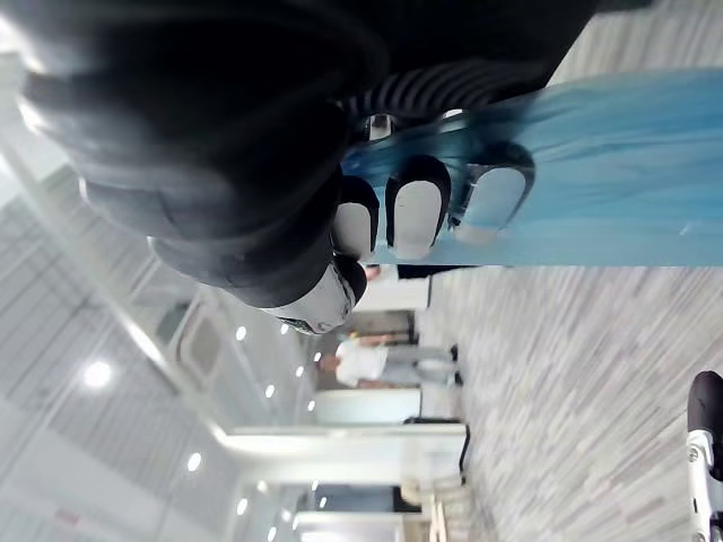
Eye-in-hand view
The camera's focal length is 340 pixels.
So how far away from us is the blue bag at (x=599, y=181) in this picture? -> 10.1 cm
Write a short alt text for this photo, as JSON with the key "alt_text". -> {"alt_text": "Sideways view of a black robotic hand holding a translucent blue item in a bright indoor space, with a person in the background"}
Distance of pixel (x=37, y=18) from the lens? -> 3.7 cm
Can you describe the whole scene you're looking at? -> The view is turned on its side and shows a bright indoor space with a streaky grey floor, white walls and many round ceiling lights. A black robotic hand with pale fingertips grips something translucent and blue in the foreground. A person in a white top and grey trousers is in the background.
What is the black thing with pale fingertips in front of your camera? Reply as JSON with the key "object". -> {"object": "robotic hand"}
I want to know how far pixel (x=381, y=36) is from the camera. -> 5.4 cm
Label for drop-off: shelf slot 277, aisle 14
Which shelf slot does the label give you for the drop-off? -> Shelf slot 277
